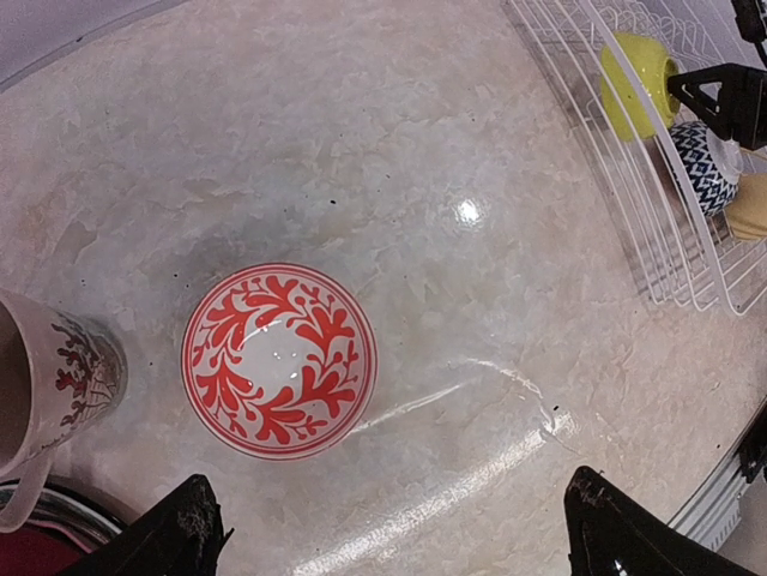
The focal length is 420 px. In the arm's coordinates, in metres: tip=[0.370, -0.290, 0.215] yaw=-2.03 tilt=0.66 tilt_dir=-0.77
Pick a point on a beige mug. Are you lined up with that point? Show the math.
Beige mug: at (62, 366)
Where the gripper would land if lowered straight down: (327, 415)
Gap right in the picture ≈ -0.137 m
Gap up in the picture ≈ 0.027 m
Picture right, in the arm's axes = (cos(yaw), sin(yaw)) = (cos(-2.03), sin(-2.03)) = (-0.443, -0.896)
Picture up, in the arm's axes = (-sin(yaw), cos(yaw)) = (0.896, -0.443)
Move = gap right × picture right + gap up × picture up = -0.137 × (-0.443, -0.896) + 0.027 × (0.896, -0.443) = (0.085, 0.111) m
New position = tip + move = (0.370, -0.290) + (0.085, 0.111) = (0.455, -0.179) m
Distance to move = √(0.085² + 0.111²) = 0.140 m
Lined up (within 0.02 m)? 0.140 ≥ 0.02, so no
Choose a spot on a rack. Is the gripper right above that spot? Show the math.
Rack: at (712, 258)
Where the gripper would land if lowered straight down: (327, 415)
Gap right in the picture ≈ 0.283 m
Gap up in the picture ≈ 0.095 m
Picture right, in the arm's axes = (cos(yaw), sin(yaw)) = (cos(-2.03), sin(-2.03)) = (-0.443, -0.896)
Picture up, in the arm's axes = (-sin(yaw), cos(yaw)) = (0.896, -0.443)
Move = gap right × picture right + gap up × picture up = 0.283 × (-0.443, -0.896) + 0.095 × (0.896, -0.443) = (-0.040, -0.296) m
New position = tip + move = (0.370, -0.290) + (-0.040, -0.296) = (0.330, -0.586) m
Distance to move = √((-0.040)² + (-0.296)²) = 0.299 m
Lined up (within 0.02 m)? 0.299 ≥ 0.02, so no
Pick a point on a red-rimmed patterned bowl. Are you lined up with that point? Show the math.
Red-rimmed patterned bowl: at (281, 357)
Where the gripper would land if lowered straight down: (327, 415)
Gap right in the picture ≈ -0.028 m
Gap up in the picture ≈ 0.037 m
Picture right, in the arm's axes = (cos(yaw), sin(yaw)) = (cos(-2.03), sin(-2.03)) = (-0.443, -0.896)
Picture up, in the arm's axes = (-sin(yaw), cos(yaw)) = (0.896, -0.443)
Move = gap right × picture right + gap up × picture up = -0.028 × (-0.443, -0.896) + 0.037 × (0.896, -0.443) = (0.046, 0.009) m
New position = tip + move = (0.370, -0.290) + (0.046, 0.009) = (0.416, -0.281) m
Distance to move = √(0.046² + 0.009²) = 0.047 m
Lined up (within 0.02 m)? 0.047 ≥ 0.02, so no
